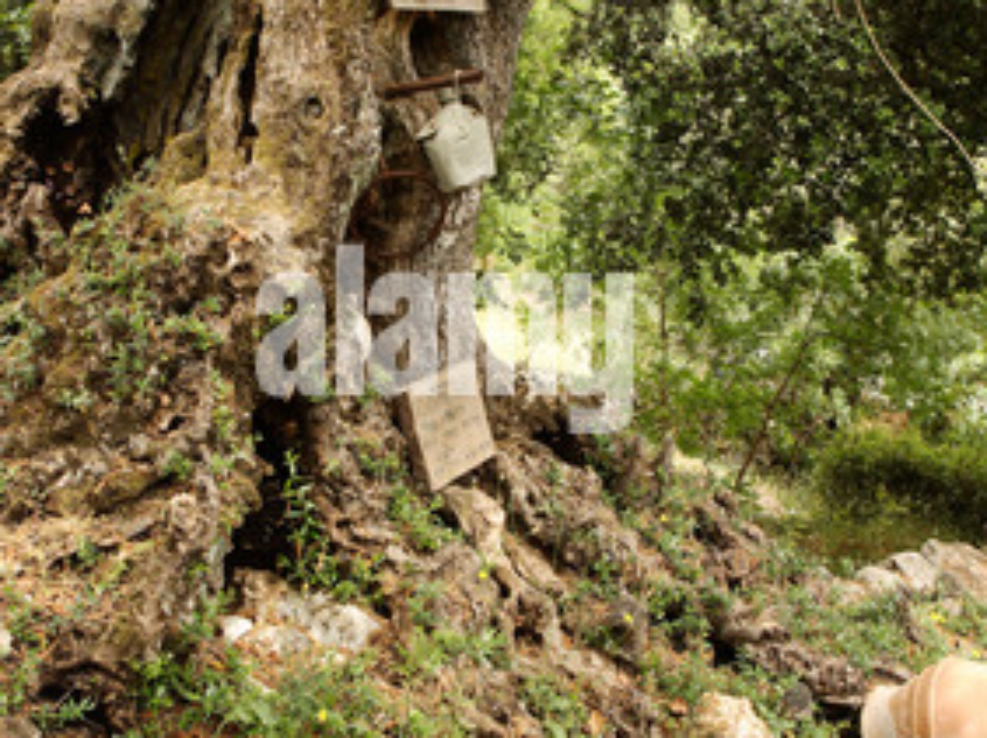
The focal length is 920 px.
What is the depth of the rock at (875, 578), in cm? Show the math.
Opposite edges: (853, 580), (902, 580)
Actual size ≈ 35.4 cm
Size in pixels = 902 - 853 = 49 px
Depth = focal length * actual size / size in pixels = 920 * 35.4 / 49 = 664.7 cm
